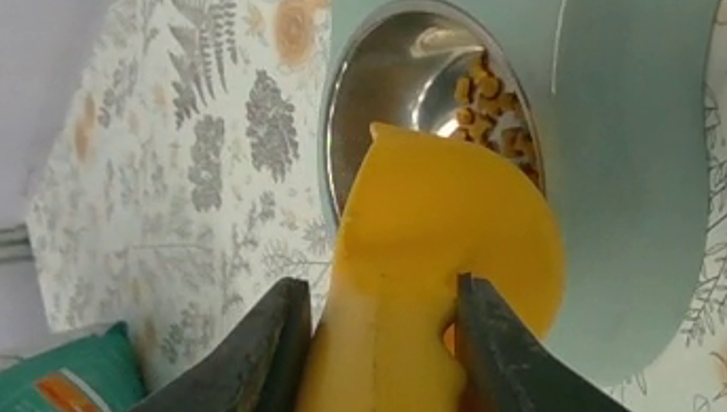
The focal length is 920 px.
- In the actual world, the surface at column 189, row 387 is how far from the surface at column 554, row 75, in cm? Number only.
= 18.0
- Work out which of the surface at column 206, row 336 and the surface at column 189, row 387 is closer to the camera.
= surface at column 189, row 387
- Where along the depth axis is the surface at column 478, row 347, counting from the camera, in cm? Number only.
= 11.1
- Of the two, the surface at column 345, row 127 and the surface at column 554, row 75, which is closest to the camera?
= surface at column 554, row 75
